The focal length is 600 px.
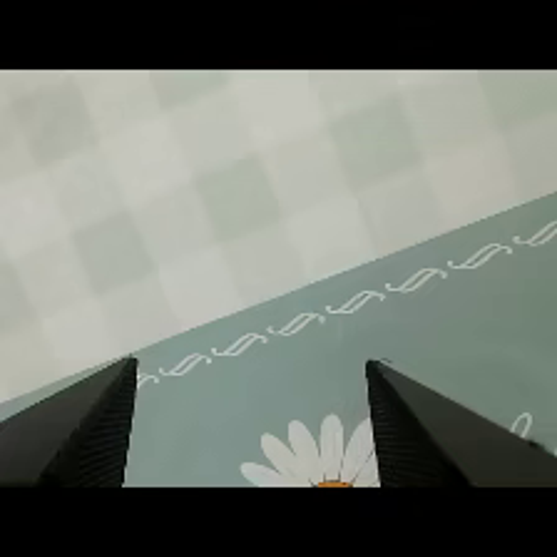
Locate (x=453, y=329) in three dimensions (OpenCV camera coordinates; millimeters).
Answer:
(107, 23, 329)

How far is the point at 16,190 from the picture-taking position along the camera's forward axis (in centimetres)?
34.3

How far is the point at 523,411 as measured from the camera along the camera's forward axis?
33.3 centimetres

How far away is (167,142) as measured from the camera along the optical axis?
0.329m

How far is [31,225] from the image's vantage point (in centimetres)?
34.5

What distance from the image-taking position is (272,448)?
0.352m

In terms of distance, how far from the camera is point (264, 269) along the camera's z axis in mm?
335

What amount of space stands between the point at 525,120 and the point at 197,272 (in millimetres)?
191

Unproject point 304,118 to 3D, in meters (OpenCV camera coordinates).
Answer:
(0.024, -0.091, 0.318)

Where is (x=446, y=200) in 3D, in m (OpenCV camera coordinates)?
(0.099, -0.047, 0.318)

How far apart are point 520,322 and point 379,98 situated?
0.143m

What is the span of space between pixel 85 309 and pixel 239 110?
145 millimetres

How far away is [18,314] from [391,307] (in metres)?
0.218

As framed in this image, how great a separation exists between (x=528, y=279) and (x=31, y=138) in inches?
11.22

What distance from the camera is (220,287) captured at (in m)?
0.339

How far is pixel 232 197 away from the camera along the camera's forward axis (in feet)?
1.083

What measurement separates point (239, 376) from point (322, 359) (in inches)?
1.91

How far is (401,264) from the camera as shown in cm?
32.6
